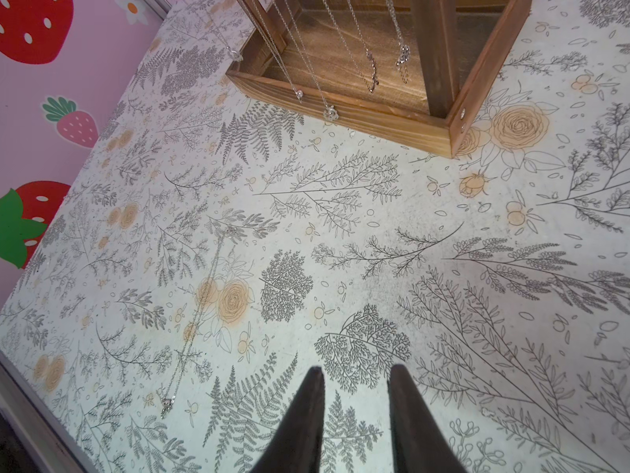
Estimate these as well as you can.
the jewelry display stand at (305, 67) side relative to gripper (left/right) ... left
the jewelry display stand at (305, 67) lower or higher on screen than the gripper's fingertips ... higher
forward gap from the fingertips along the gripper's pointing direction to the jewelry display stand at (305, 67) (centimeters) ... 32
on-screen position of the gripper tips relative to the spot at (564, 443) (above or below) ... above
